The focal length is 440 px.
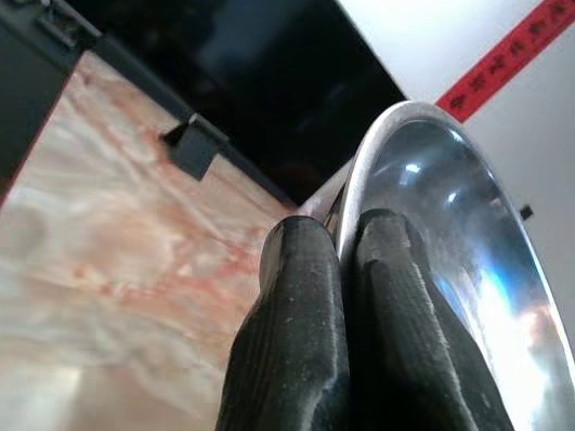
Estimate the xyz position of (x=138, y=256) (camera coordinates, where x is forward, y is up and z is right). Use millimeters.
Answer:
(407, -37, -136)

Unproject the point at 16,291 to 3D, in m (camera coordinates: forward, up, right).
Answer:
(0.274, -0.047, -0.165)

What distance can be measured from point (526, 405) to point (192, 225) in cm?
43.0

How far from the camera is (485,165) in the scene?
0.20 metres

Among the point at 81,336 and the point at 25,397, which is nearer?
the point at 25,397

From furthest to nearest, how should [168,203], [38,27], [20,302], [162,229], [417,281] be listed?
[38,27] > [168,203] > [162,229] > [20,302] > [417,281]

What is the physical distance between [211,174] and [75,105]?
27.5 cm

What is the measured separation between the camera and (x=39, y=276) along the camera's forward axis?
0.975 feet

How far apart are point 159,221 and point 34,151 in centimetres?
14.0

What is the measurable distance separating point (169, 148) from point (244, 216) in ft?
0.54

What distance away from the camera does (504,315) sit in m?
0.21

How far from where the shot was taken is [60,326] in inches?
10.98

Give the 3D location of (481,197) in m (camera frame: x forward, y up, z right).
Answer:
(0.209, 0.009, 0.095)

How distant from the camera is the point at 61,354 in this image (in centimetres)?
26.4

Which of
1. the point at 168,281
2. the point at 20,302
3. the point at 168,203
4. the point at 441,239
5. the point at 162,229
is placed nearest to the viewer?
the point at 441,239

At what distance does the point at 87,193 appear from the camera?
42.4 cm

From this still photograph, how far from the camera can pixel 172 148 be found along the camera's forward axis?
72.8 centimetres

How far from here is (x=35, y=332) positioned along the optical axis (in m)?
0.26

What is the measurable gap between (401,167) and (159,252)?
0.33 metres

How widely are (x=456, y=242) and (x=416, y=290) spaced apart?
15.6 centimetres

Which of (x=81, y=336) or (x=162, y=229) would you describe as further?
(x=162, y=229)

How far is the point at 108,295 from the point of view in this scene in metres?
0.34

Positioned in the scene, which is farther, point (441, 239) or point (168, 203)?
point (168, 203)
